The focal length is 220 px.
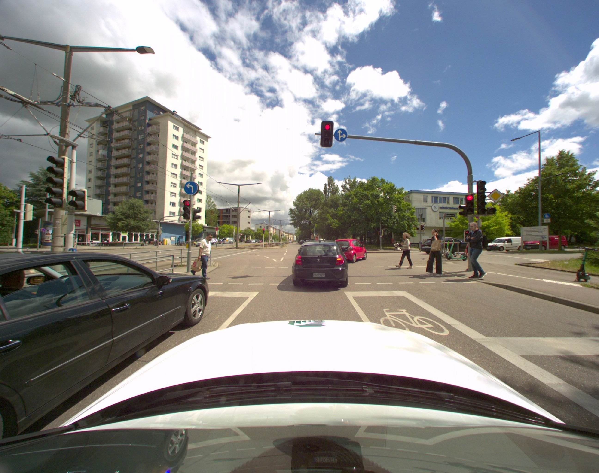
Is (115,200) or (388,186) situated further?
(115,200)

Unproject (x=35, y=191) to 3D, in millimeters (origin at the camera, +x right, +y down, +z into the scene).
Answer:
(-62531, -10120, 52184)

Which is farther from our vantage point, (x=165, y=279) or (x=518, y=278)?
(x=518, y=278)

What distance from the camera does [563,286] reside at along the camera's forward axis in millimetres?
6446

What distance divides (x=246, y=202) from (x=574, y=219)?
34.7 meters

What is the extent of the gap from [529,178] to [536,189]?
138cm

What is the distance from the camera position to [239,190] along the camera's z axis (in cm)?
3362

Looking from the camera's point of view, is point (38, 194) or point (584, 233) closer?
point (584, 233)

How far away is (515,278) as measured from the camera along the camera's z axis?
755 centimetres

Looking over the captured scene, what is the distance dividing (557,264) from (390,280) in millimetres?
12481

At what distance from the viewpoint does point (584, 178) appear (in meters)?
17.4

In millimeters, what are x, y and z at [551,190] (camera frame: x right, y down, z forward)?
(20823, -3718, 18856)

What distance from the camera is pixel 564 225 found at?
18.1m

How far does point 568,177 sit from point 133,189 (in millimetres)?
85139

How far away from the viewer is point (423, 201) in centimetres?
4208

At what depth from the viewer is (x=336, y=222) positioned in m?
44.1

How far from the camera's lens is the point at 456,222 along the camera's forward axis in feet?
130

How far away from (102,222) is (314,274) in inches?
2286

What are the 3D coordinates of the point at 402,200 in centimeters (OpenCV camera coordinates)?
(1811, -629, 4087)

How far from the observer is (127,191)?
6542 cm

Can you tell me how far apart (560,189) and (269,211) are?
5463cm

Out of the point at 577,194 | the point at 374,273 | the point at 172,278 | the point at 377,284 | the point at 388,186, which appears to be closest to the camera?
the point at 172,278

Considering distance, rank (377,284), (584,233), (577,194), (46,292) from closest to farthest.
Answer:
(46,292)
(377,284)
(577,194)
(584,233)
